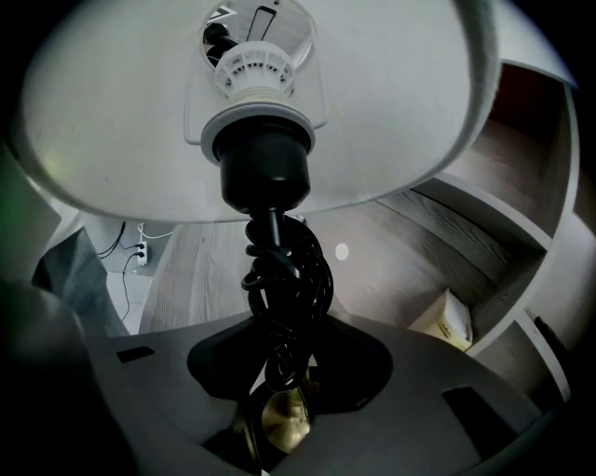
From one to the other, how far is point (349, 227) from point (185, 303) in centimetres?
43.8

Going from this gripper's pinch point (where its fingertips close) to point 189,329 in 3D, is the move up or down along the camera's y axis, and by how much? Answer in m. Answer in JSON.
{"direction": "down", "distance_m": 0.112}

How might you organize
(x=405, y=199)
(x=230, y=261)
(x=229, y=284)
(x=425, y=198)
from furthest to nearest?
(x=230, y=261) → (x=229, y=284) → (x=405, y=199) → (x=425, y=198)

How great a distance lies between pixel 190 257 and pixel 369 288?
0.476 metres

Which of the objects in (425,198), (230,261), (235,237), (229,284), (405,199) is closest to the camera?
(425,198)

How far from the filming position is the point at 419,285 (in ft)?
0.712

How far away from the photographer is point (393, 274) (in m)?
0.268

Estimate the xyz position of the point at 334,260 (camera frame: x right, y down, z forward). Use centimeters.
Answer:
(11.3, 7.1, 42.3)

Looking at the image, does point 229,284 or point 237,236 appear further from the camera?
point 237,236

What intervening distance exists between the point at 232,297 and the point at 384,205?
40.5 cm

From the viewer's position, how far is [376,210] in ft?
1.034

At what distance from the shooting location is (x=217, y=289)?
0.939ft

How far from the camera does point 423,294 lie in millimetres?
208

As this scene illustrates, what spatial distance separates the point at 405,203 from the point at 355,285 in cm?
23.5

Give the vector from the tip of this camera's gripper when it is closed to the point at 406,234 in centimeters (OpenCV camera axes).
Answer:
(23.2, -5.9, 14.5)

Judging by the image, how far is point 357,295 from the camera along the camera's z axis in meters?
0.338

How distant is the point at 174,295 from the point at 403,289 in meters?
0.481

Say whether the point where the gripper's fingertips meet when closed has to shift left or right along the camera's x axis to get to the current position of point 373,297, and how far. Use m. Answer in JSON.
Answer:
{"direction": "right", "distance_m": 0.188}

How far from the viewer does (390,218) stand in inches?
11.17

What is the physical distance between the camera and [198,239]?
397mm

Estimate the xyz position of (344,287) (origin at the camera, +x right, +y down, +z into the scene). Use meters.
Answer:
(0.130, 0.143, 0.377)

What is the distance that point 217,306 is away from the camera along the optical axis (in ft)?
0.831

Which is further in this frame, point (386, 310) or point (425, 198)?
point (386, 310)

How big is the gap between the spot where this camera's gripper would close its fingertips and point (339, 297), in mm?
329

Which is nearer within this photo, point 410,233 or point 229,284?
point 410,233

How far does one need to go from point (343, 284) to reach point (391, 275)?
0.144 meters

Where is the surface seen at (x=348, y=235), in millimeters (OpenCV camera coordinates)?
(143, -6, 385)
